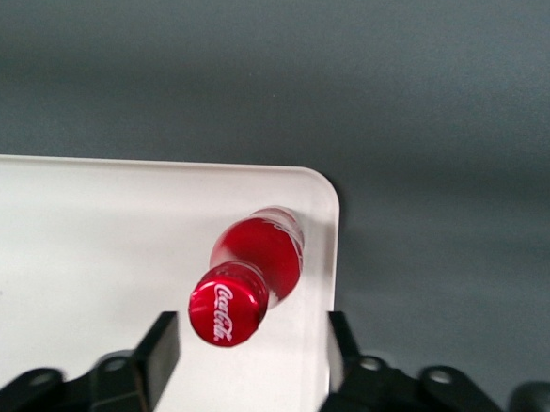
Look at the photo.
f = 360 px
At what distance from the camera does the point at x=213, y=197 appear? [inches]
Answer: Roughly 12.6 in from the viewpoint.
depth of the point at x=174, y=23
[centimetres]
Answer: Around 31.4 cm.
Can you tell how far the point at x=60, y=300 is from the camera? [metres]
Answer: Around 0.334 m.
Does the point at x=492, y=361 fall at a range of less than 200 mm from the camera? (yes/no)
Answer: no
